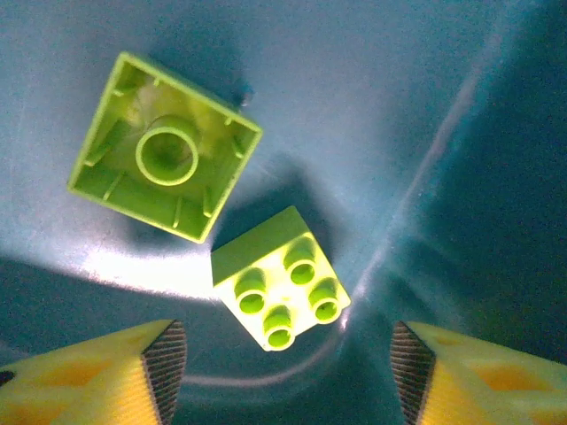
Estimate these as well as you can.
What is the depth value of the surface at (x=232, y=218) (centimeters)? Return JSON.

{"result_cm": 10.8}

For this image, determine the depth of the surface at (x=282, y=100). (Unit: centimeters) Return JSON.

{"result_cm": 9.7}

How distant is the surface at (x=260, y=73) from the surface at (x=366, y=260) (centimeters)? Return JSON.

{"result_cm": 7.5}

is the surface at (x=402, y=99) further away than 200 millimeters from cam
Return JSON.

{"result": false}

